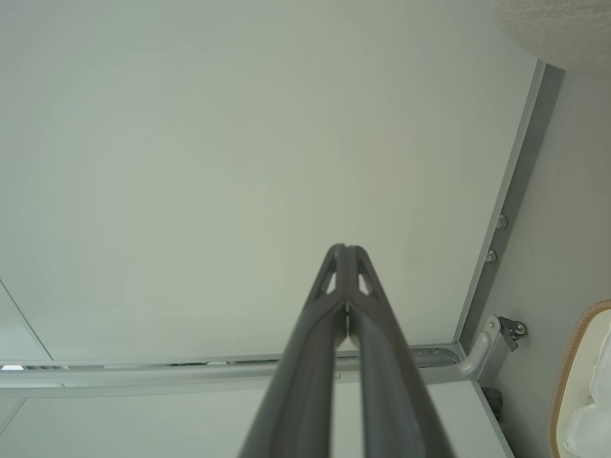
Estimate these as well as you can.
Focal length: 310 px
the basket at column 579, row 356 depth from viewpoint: 37.1 centimeters.
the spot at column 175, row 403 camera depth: 77.2 centimeters.
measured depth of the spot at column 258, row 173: 63.8 centimeters.
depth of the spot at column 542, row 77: 52.7 centimeters.
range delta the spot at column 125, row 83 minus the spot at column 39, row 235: -13.7 centimeters.
